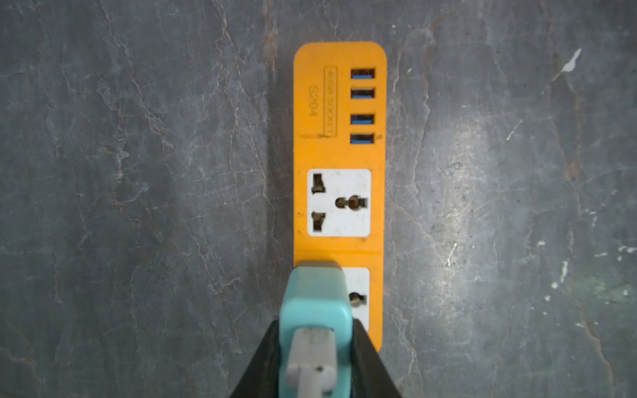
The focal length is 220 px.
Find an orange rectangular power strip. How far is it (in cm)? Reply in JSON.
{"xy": [339, 71], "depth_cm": 11.6}
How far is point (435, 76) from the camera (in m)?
0.143
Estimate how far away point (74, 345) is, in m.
0.161
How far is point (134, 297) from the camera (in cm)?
15.7
